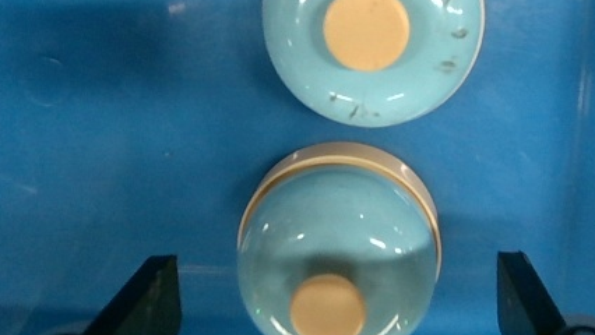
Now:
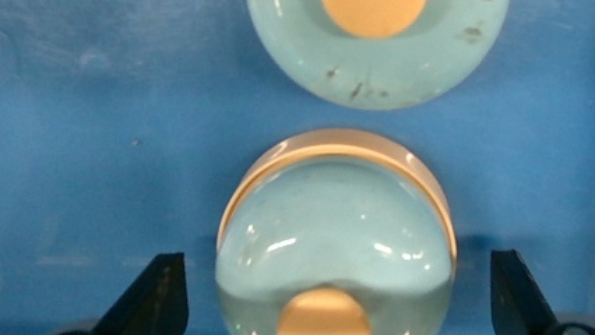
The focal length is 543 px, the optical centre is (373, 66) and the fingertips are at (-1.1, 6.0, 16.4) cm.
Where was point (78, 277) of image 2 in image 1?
[118, 268]
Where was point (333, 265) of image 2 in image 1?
[335, 256]
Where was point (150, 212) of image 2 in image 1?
[182, 213]
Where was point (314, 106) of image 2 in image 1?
[321, 122]
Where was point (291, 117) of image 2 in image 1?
[301, 131]
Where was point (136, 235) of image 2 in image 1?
[170, 232]
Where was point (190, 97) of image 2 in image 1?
[215, 112]
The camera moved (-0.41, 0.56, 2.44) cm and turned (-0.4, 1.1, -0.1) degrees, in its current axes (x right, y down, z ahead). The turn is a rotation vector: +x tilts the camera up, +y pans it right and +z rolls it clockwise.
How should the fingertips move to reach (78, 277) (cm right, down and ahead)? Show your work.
In image 1: (118, 268)
Lens distortion: small
Without the rotation = (118, 268) rotated by (0.4, -1.1, 0.1) degrees = (105, 265)
Shift in x = 105 − 78 = 27 px
Pixels from centre = 105 − 373 = -268 px
Depth = (focal length × move right − pixels from centre × move ahead) / shift = (543 × (-0.41) − (-268) × 2.44) / 27 = (-222.63 − (-653.92)) / 27 = 431.29 / 27 = 16.0 cm
Right of the camera = (x − centre x) × depth / focal length = (78 − 373) × 16.0 / 543 = -8.7 cm
Down from the camera = (y − centre y) × depth / focal length = (277 − 66) × 16.0 / 543 = 6.2 cm
From the fingertips = (right, down, depth) − fingertips = (-8.7, 6.2, 16.0) − (-1.1, 6.0, 16.4) = (-7.6, 0.2, -0.4) cm
Between the fingers? no
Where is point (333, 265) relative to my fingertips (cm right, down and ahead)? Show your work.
In image 1: (335, 256)
Lens distortion: small
Without the rotation = (335, 256) rotated by (0.4, -1.1, 0.1) degrees = (324, 252)
Shift in y = 252 − 265 = -13 px
Pixels from centre = 252 − 66 = 186 px
Depth = (focal length × move down − pixels from centre × move ahead) / shift = (543 × 0.56 − 186 × 2.44) / (-13) = (304.08 − 453.84) / (-13) = -149.76 / (-13) = 11.5 cm
Right of the camera = (x − centre x) × depth / focal length = (333 − 373) × 11.5 / 543 = -0.8 cm
Down from the camera = (y − centre y) × depth / focal length = (265 − 66) × 11.5 / 543 = 4.2 cm
From the fingertips = (right, down, depth) − fingertips = (-0.8, 4.2, 11.5) − (-1.1, 6.0, 16.4) = (0.3, -1.8, -4.9) cm
Between the fingers? no
